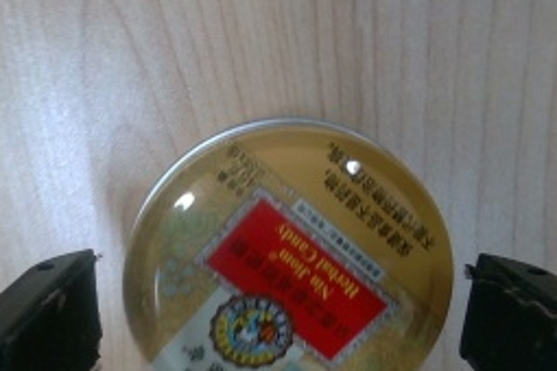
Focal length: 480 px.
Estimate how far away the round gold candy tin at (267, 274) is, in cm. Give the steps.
Real span: about 6.1 cm
Endpoints: (125, 274), (451, 274)
Apparent span = 451 - 125 = 326 px
Distance from the camera = focal length * real span / apparent span = 480 * 6.1 / 326 = 9.0 cm
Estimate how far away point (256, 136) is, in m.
0.08
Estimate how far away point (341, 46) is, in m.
0.10
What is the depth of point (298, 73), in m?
0.10
